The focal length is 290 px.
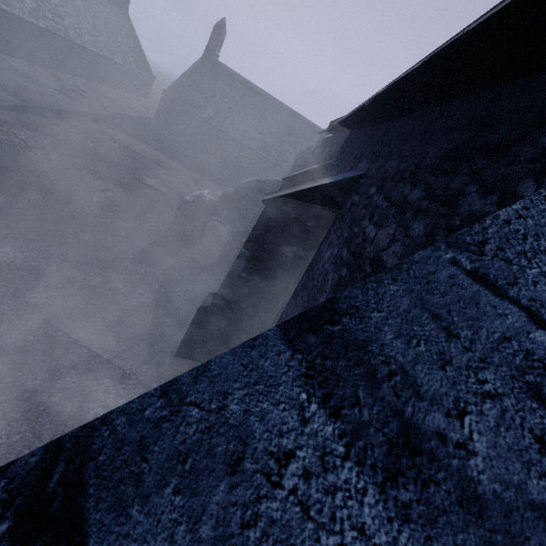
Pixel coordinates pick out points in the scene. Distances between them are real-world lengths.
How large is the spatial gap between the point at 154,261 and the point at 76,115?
16189 mm

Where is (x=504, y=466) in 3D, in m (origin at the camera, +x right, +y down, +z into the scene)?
(0.36, 0.30, 0.45)

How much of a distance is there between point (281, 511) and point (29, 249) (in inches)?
389

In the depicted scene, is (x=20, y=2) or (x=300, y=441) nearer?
(x=300, y=441)

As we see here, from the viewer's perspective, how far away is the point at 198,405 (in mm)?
591

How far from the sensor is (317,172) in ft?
28.0

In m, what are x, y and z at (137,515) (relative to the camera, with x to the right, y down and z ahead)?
(-0.23, 0.41, 0.48)

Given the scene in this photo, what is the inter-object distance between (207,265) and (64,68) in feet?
103

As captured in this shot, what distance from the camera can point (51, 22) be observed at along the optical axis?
25222 millimetres

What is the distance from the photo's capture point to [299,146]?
35.9 metres

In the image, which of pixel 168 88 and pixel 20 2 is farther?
pixel 168 88

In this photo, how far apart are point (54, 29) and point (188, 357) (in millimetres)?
35149

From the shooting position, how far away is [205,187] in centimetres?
2117

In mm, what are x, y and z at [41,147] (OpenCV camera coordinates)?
(-10458, -5656, 12802)

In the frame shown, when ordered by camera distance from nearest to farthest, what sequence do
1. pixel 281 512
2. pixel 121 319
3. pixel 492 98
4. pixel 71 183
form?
pixel 281 512, pixel 492 98, pixel 121 319, pixel 71 183

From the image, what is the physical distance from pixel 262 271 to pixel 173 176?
55.3 ft

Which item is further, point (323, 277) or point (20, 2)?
point (20, 2)

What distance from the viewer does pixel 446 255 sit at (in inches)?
29.4

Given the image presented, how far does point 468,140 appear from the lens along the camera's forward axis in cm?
217

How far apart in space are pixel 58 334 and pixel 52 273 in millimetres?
2120

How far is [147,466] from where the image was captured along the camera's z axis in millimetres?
531

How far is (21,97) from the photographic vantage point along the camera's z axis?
16.6m

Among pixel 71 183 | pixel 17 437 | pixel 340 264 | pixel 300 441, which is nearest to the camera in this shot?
pixel 300 441
